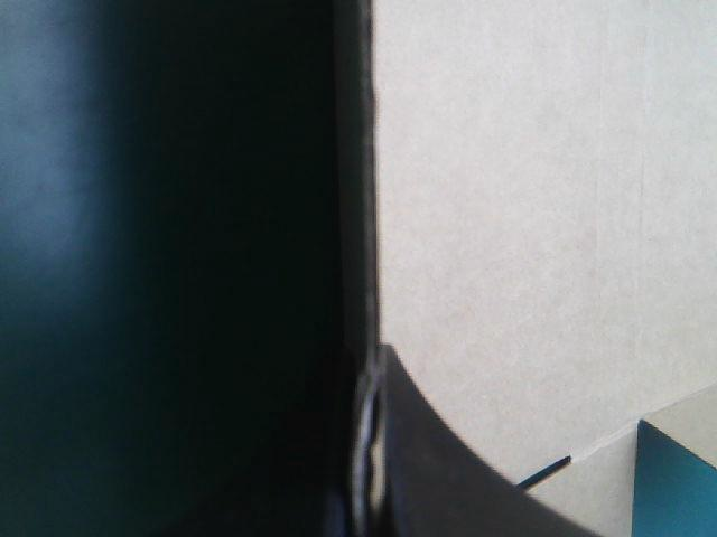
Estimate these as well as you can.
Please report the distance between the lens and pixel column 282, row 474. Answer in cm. ~7.1 cm
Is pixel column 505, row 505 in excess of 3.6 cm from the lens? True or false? true
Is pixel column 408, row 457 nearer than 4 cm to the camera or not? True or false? false
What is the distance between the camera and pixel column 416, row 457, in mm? ~75 mm
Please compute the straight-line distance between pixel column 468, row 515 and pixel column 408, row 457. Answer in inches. ~0.6 in
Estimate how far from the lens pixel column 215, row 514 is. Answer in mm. ~62 mm
